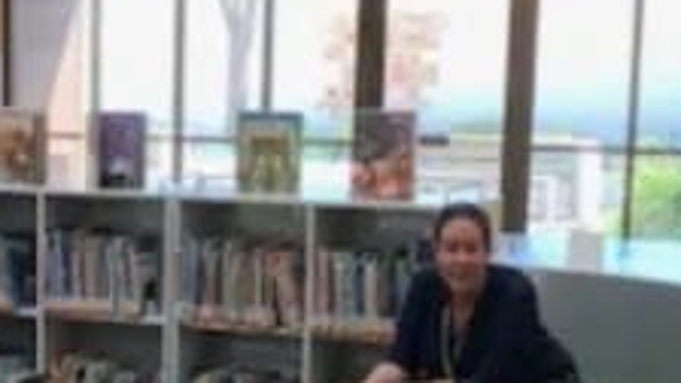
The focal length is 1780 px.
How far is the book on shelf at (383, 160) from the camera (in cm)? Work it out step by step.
Edge pixels: (383, 108), (383, 201)
Physical span ≈ 33.7 cm
Apparent span = 201 - 108 = 93 px
Depth = focal length * physical span / apparent span = 1780 * 33.7 / 93 = 645.0 cm
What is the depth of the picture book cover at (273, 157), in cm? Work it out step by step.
Edge pixels: (269, 110), (269, 194)
Physical span ≈ 31.7 cm
Apparent span = 194 - 110 = 84 px
Depth = focal length * physical span / apparent span = 1780 * 31.7 / 84 = 671.7 cm
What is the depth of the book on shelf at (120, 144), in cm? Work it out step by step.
Edge pixels: (120, 110), (120, 189)
Physical span ≈ 30.6 cm
Apparent span = 189 - 110 = 79 px
Depth = focal length * physical span / apparent span = 1780 * 30.6 / 79 = 689.5 cm
